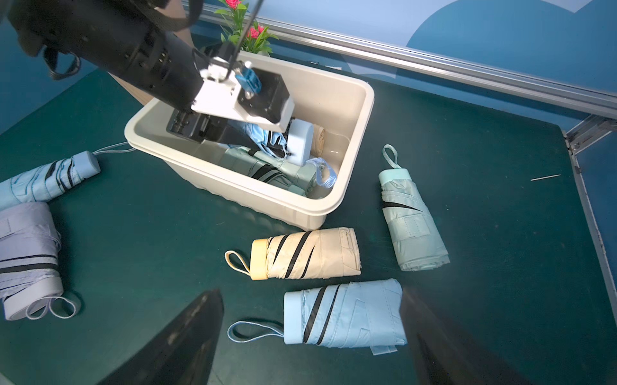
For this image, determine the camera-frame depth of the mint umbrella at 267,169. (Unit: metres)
The mint umbrella at 267,169 sits about 0.360 m away.
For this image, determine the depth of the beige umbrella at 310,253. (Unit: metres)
The beige umbrella at 310,253 sits about 0.312 m away.
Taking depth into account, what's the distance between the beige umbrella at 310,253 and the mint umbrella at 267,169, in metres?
Close to 0.144 m.
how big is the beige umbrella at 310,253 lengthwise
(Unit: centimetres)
About 20.4 cm, I think.
